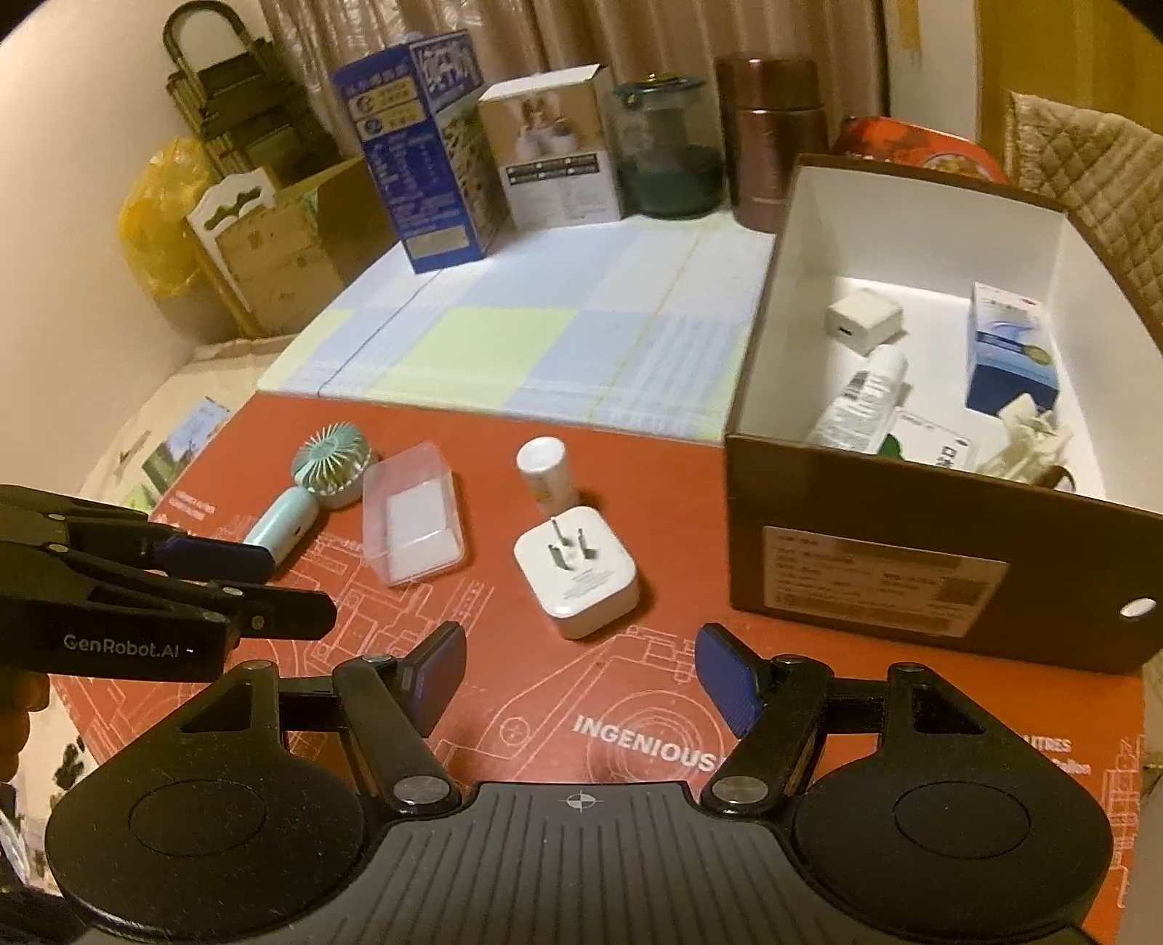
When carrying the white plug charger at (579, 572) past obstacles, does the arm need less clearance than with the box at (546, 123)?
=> Yes
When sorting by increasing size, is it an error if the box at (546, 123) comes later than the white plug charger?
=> No
